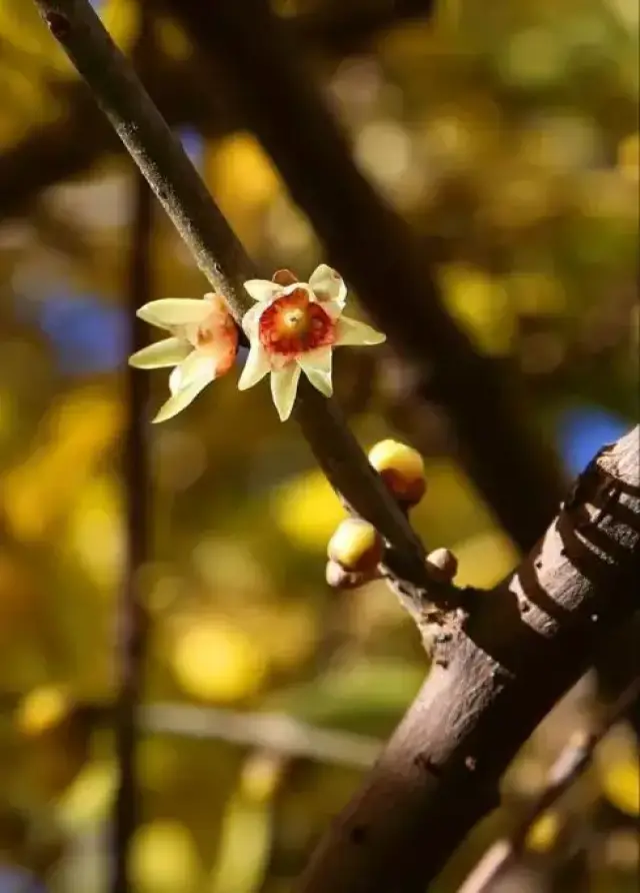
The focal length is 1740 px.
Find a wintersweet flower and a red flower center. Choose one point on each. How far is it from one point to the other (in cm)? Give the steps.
Wintersweet flower: at (298, 332), depth ≈ 26.8 cm
Red flower center: at (295, 326), depth ≈ 26.9 cm
Difference across the image ≈ 0.1 cm
Depth difference = 26.9 − 26.8 = 0.1 cm
Total distance = √(difference across the image² + depth difference²) = √(0.1² + 0.1²) = 0.1 cm
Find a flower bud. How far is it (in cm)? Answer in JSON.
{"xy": [400, 470], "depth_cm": 30.0}
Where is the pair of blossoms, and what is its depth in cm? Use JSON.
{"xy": [269, 332], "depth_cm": 26.7}
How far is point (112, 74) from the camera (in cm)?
24.5
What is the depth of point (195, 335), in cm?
28.0
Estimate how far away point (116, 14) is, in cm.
45.0
